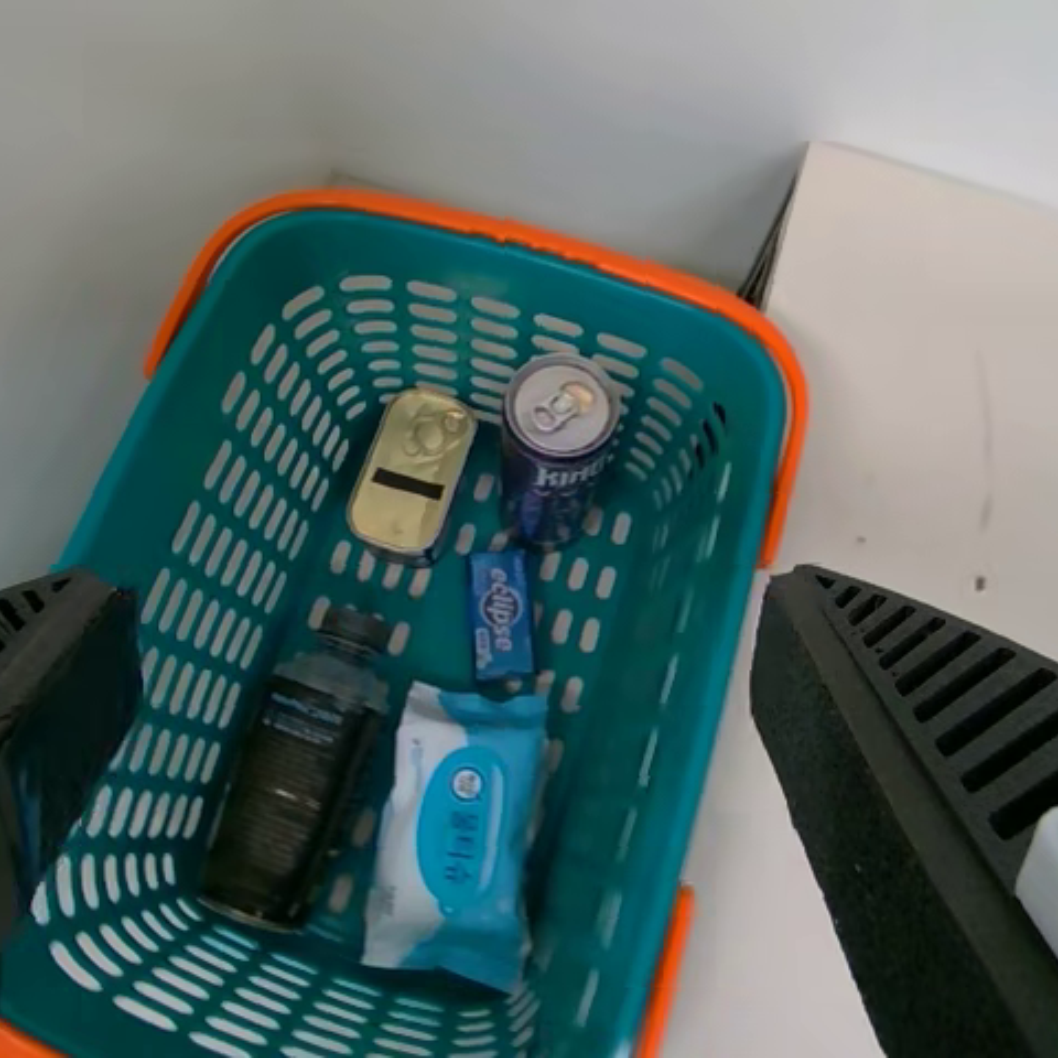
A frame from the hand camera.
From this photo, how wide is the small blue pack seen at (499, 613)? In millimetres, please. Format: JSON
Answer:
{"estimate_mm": 35}
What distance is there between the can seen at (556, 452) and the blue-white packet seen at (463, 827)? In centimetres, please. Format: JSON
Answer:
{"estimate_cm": 19.7}
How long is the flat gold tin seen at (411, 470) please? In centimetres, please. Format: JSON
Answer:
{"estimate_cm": 10.2}
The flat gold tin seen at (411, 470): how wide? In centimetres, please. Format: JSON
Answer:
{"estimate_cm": 5.5}
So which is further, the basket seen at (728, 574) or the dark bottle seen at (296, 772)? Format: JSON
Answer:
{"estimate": "dark bottle"}
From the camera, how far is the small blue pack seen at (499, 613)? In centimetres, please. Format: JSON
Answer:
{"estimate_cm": 50.5}
